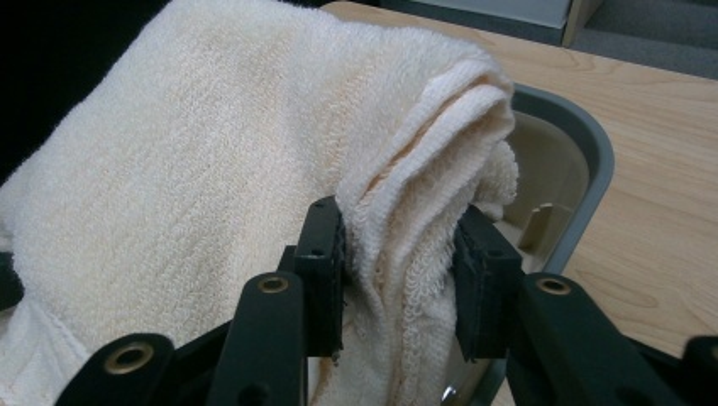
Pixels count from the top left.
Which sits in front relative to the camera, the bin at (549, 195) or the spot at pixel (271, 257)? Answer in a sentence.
The bin at (549, 195) and the spot at pixel (271, 257) differ in depth, and the closer of them is the spot at pixel (271, 257).
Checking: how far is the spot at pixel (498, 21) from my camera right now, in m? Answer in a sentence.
From the viewpoint of this photo, the spot at pixel (498, 21) is 1.261 meters away.
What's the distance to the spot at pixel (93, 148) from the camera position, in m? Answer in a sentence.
The range from the camera to the spot at pixel (93, 148) is 0.127 meters.
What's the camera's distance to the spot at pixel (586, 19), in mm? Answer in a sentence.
In camera coordinates, the spot at pixel (586, 19) has a depth of 1223 millimeters.
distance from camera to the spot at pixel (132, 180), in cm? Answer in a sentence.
The estimated depth of the spot at pixel (132, 180) from the camera is 11.9 centimeters.
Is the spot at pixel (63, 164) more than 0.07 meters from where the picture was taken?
Yep.
